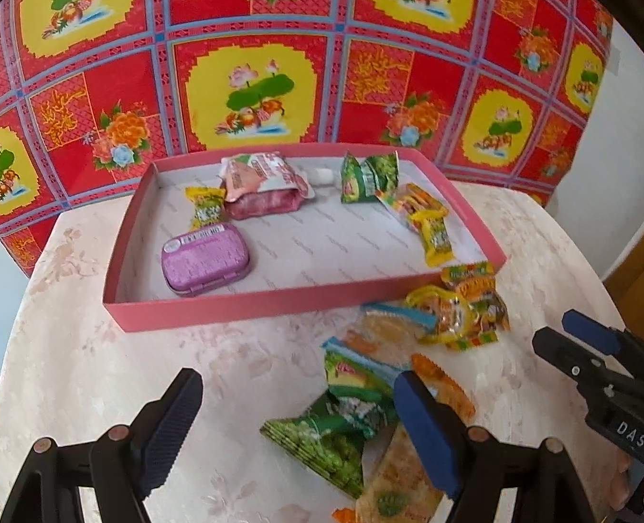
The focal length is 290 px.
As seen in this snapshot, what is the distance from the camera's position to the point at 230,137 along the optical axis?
25.3 centimetres

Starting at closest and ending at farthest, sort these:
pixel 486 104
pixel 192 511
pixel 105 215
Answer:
pixel 192 511, pixel 105 215, pixel 486 104

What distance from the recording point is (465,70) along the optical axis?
23.6cm

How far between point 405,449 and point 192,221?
0.734ft

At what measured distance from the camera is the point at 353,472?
10.5 cm

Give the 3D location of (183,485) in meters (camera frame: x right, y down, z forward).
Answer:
(-0.068, 0.111, 0.102)

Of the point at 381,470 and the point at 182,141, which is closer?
the point at 381,470

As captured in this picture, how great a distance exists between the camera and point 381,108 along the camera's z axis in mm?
264

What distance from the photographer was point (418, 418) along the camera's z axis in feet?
0.276

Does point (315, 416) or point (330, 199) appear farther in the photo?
point (330, 199)

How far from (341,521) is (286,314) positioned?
0.124m

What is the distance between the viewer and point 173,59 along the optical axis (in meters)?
0.178

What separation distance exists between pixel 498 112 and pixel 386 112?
15.4 centimetres

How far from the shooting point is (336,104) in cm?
25.3

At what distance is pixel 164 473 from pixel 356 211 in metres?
0.238

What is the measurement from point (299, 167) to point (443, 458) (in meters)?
0.273

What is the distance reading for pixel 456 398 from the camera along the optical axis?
13.6 centimetres

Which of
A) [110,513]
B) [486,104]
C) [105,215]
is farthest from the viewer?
[486,104]

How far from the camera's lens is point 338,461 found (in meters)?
0.106

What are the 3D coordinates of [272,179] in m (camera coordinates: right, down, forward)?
(-0.039, -0.067, 0.227)

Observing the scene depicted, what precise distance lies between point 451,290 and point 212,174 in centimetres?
23.8

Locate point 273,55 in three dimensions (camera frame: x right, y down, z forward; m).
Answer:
(-0.036, -0.179, 0.203)
